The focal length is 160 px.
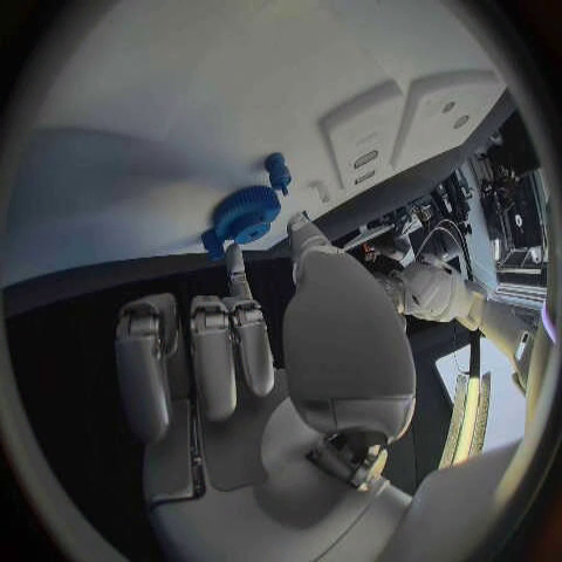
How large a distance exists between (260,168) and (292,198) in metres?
0.064

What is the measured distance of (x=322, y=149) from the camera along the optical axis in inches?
3.81

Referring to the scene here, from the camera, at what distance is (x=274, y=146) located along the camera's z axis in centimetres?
8.3

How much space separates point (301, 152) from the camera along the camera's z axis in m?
0.095

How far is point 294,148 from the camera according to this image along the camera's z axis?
0.088 m

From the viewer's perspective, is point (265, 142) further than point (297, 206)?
No

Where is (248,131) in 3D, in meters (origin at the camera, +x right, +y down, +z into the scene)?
(-0.014, -0.061, 0.066)

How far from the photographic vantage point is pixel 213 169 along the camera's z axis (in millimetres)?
80

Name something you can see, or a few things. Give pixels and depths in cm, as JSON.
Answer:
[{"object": "gear", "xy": [245, 216], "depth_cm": 12.0}]

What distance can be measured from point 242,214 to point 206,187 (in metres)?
0.035

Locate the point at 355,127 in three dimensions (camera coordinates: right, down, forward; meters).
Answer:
(0.048, -0.076, 0.072)

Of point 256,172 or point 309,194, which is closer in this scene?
point 256,172

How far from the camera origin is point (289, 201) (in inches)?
6.27

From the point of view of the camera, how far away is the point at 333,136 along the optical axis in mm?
78

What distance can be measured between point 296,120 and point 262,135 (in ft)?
0.065

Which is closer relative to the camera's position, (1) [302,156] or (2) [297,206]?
(1) [302,156]

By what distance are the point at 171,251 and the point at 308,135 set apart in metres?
0.150

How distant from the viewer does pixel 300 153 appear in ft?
0.313
